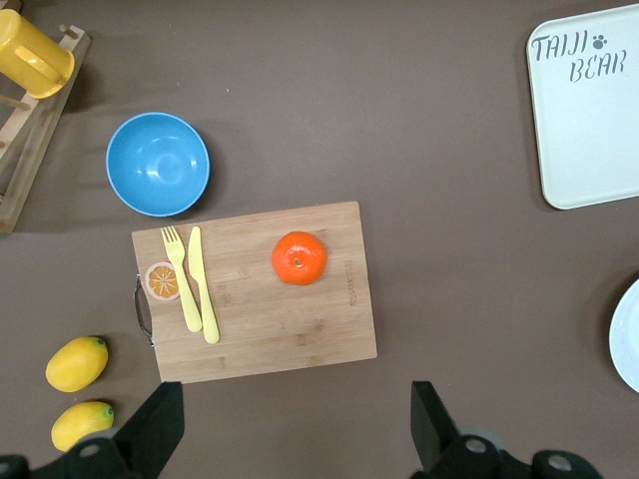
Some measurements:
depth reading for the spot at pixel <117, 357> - 590 mm
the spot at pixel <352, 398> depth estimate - 604 mm
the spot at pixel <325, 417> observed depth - 607 mm
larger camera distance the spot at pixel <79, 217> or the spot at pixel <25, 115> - the spot at pixel <79, 217>
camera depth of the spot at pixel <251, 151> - 559 mm
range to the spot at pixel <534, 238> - 580 mm
